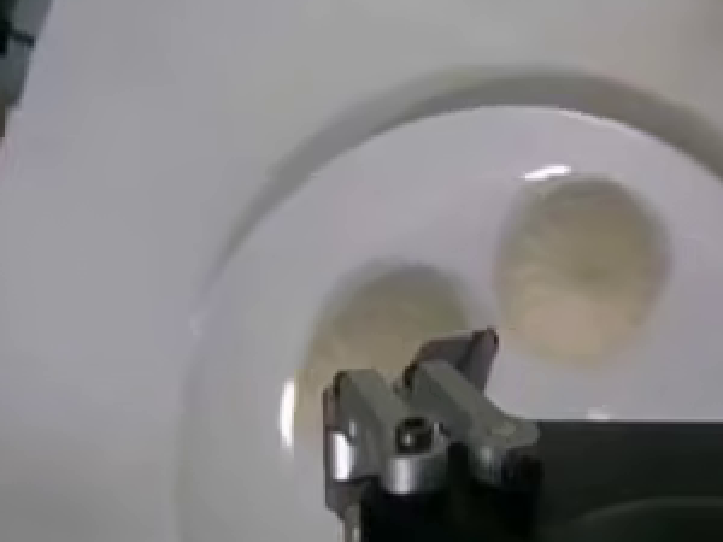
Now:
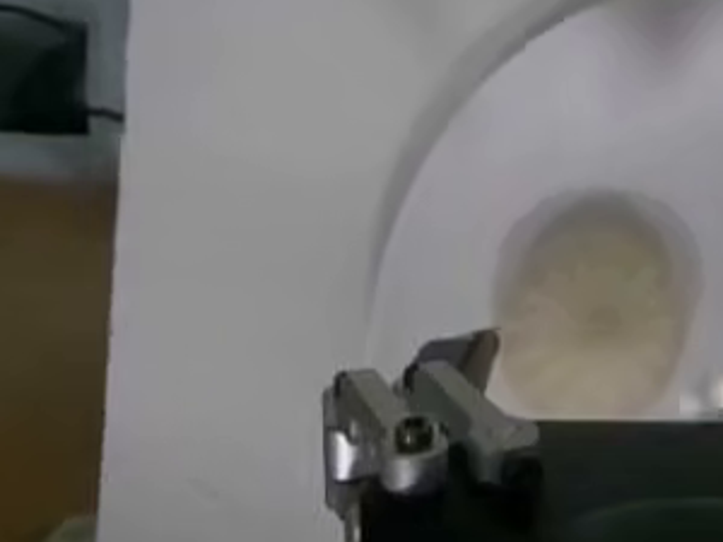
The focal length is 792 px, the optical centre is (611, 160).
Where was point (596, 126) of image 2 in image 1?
[432, 209]
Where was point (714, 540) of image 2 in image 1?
on the gripper
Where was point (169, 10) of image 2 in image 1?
[82, 13]
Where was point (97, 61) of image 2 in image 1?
out of view
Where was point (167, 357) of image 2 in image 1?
out of view
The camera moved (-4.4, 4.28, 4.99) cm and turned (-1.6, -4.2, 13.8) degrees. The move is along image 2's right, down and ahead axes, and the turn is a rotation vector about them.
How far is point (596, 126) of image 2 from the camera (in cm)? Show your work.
Match in image 1: (432, 209)
Lens distortion: small
Without the rotation = (432, 209) rotated by (1.6, 4.2, -13.8) degrees = (506, 220)
Parallax in y = 220 - 126 = 94 px
Pixels from centre = 220 - 160 = 60 px
Depth = (focal length · move down - pixels from centre · move ahead) / parallax = (792 · 4.28 - 60 · 4.99) / 94 = (3389.76 - 299.4) / 94 = 3090.36 / 94 = 32.9 cm
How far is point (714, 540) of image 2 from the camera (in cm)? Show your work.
Match in image 1: it moves with the camera, so can't triangulate
Depth by eye ≈ 12.8 cm
